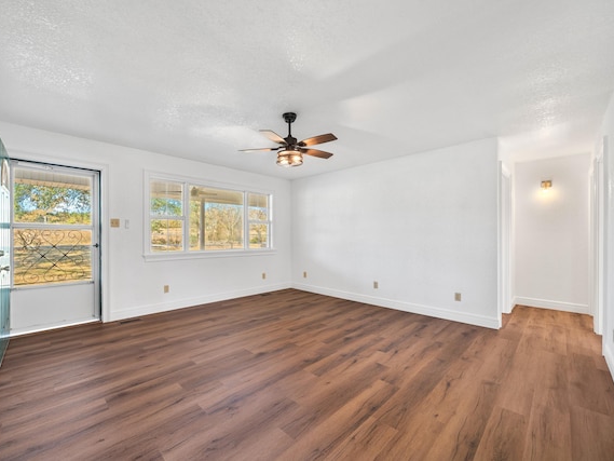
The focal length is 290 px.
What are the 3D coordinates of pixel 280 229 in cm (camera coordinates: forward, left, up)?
(635, 61, 3)

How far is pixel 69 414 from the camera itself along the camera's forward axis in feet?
6.22

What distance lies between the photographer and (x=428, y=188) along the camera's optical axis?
4.46 metres

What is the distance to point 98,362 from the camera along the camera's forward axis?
2.66 metres

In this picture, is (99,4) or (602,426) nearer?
(99,4)

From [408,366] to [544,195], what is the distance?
4.04 m

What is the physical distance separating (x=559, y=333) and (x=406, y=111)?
3.29 metres

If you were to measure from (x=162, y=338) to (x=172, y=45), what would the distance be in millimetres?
2958

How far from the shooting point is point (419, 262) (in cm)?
455

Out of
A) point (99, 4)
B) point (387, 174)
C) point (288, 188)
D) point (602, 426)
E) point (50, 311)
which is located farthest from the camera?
point (288, 188)

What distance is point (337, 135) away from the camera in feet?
12.0

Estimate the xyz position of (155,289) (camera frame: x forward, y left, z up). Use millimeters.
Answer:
(4355, 2343, -912)

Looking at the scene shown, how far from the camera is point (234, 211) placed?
559 centimetres

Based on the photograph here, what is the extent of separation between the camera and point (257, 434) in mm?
1765

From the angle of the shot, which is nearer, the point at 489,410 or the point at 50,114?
the point at 489,410

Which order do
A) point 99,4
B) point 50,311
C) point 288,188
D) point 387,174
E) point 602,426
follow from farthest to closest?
point 288,188 > point 387,174 > point 50,311 > point 602,426 > point 99,4

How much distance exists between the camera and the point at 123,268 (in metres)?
4.04

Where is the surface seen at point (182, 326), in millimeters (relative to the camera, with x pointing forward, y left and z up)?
(3719, 1638, -1257)

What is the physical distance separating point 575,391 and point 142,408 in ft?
10.7

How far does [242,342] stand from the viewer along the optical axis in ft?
10.6

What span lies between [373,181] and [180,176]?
3.27 m

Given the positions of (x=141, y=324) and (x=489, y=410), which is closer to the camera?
(x=489, y=410)

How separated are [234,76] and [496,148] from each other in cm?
339
